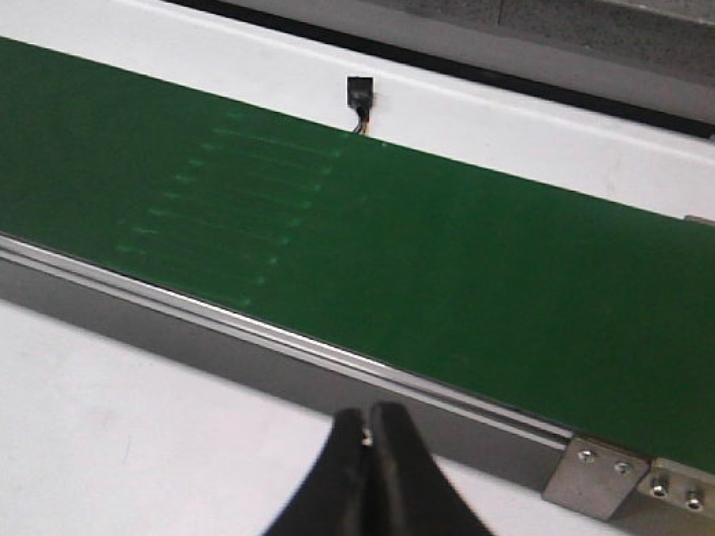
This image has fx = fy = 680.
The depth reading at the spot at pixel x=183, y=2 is 24.9 in.
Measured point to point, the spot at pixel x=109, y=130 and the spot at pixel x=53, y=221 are 3.0 in apart.
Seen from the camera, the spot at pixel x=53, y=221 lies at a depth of 14.5 in.
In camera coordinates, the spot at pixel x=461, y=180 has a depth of 15.3 in.
